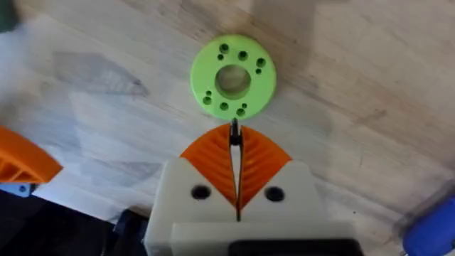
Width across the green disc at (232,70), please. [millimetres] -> Approximately 86 mm
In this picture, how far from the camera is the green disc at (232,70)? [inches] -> Approximately 11.0 in
